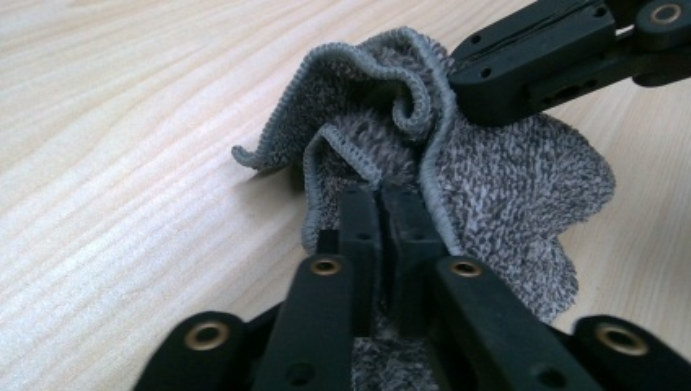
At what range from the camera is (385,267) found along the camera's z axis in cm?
8.1

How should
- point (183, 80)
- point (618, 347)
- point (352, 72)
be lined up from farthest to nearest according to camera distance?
point (183, 80) → point (352, 72) → point (618, 347)

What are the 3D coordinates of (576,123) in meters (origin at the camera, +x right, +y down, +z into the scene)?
(0.142, -0.045, 0.217)

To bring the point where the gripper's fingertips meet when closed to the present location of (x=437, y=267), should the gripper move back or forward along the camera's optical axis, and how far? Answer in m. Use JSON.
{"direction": "back", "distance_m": 0.045}

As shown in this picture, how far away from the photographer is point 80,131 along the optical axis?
5.47 inches

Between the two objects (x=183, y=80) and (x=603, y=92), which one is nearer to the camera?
(x=183, y=80)

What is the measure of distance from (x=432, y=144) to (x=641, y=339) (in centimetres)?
6.5

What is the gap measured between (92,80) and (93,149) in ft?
0.119

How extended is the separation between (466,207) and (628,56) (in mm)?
53

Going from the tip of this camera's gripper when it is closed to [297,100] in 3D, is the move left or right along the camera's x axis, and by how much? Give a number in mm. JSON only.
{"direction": "left", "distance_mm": 24}

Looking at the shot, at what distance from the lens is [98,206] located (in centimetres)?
12.7

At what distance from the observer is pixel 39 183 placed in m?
0.126

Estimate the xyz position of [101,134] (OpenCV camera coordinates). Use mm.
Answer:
(-97, -25, 140)

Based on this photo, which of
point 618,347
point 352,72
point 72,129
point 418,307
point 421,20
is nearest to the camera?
point 618,347

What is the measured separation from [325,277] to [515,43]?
0.083 metres

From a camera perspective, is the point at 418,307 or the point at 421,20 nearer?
the point at 418,307

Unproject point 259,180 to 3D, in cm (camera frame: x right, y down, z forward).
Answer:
(-3.6, -0.7, 14.7)

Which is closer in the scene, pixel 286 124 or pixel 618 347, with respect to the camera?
pixel 618 347

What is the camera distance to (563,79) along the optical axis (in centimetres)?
9.3

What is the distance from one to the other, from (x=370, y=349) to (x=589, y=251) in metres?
0.136

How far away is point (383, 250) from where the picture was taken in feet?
0.271

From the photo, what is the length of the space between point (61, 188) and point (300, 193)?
0.087 metres

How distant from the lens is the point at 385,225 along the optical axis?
0.276ft

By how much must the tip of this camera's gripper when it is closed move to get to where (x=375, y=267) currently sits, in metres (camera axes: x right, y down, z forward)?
(-0.003, 0.008, -0.038)

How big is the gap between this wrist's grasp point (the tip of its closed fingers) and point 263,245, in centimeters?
4.7

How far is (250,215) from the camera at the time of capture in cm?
13.9

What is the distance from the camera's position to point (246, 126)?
159 mm
